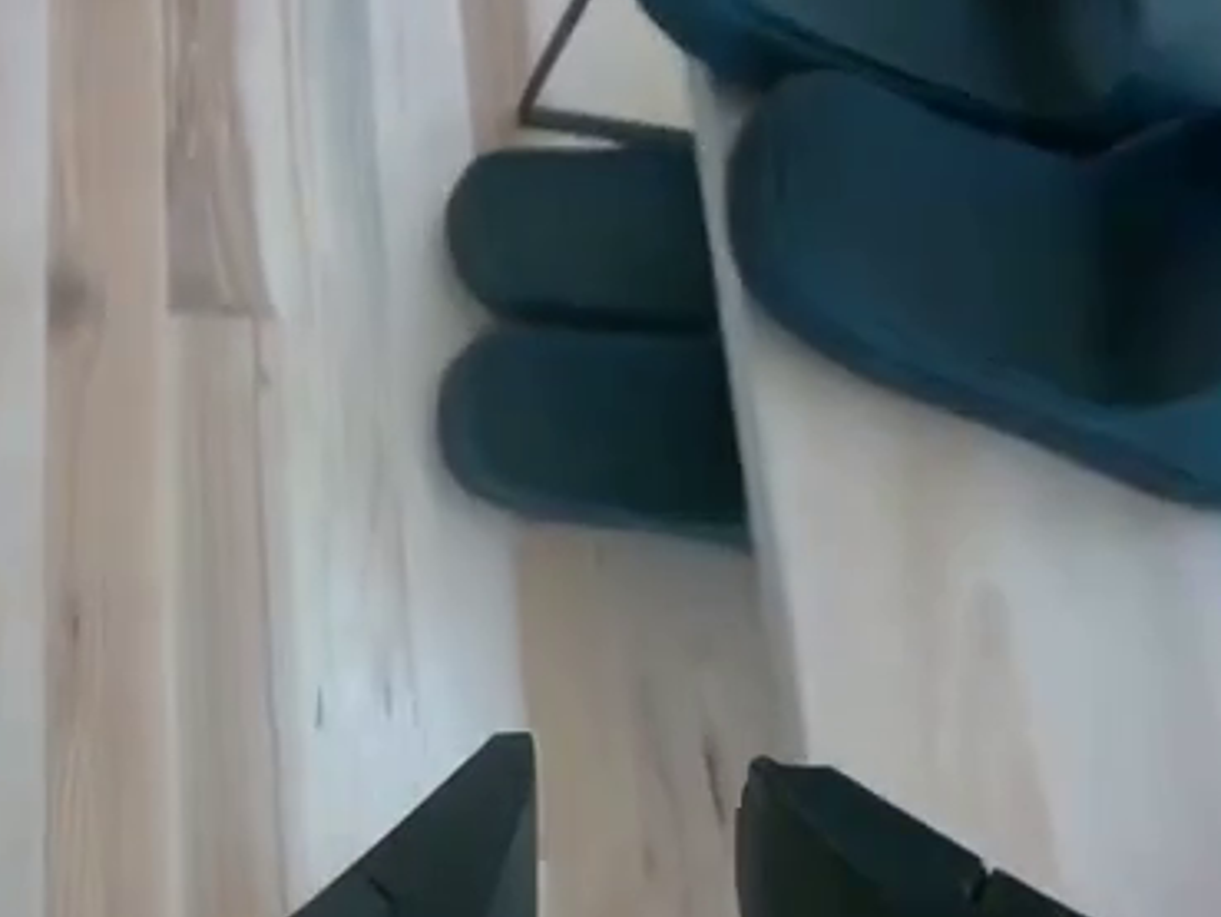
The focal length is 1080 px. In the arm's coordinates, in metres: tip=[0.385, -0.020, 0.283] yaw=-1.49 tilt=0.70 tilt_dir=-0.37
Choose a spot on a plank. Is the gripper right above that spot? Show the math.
Plank: at (994, 749)
Going straight down, the gripper lands at: (267, 843)
Gap right in the image ~ 0.191 m
Gap up in the image ~ 0.025 m
Image right, in the arm's axes = (cos(yaw), sin(yaw)) = (cos(-1.49), sin(-1.49)) = (0.081, -0.997)
Image up, in the arm's axes = (-sin(yaw), cos(yaw)) = (0.997, 0.081)
Move = gap right * image right + gap up * image up = 0.191 * (0.081, -0.997) + 0.025 * (0.997, 0.081) = (0.040, -0.188) m
Goal = tip + move = (0.385, -0.020) + (0.040, -0.188) = (0.425, -0.208) m
Length of the move = sqrt(0.040**2 + (-0.188)**2) = 0.192 m
Lined up (within 0.02 m)? 0.192 >= 0.02, so no
